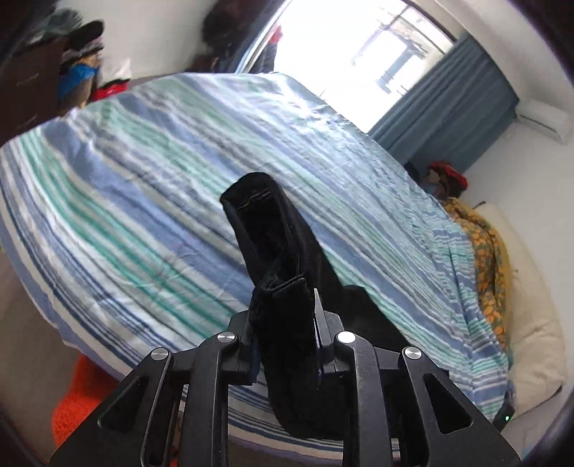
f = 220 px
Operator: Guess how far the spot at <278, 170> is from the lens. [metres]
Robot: 0.518 metres
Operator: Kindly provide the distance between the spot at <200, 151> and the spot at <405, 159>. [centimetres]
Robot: 229.8 centimetres
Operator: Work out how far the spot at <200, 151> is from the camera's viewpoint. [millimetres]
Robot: 406 millimetres
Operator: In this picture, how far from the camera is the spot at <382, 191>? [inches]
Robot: 36.4 inches
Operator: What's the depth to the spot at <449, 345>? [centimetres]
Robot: 50.9 centimetres
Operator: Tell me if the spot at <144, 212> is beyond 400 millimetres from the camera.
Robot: no
